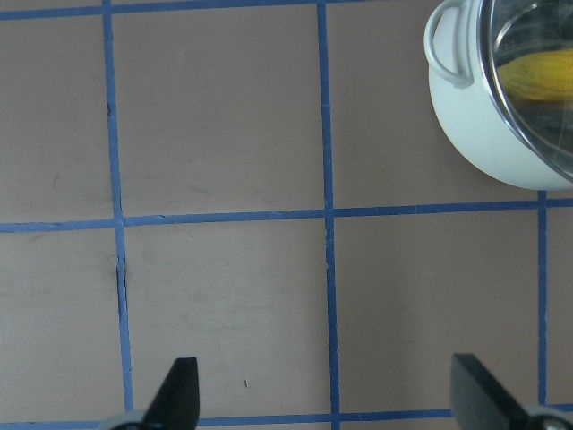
**Question:** What do the fingertips have to move, sideways, up/down and forward/back, to reach the pot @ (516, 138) in inches? Number only. Use signs: + is left and down and forward.
**Answer:** (-6.7, -4.0, +7.2)

**Question:** What's the left/right, up/down, in/out move that gets the jaws onto the corn in inches? Number only. Count left and down and forward as positive.
**Answer:** (-8.4, -6.3, +8.9)

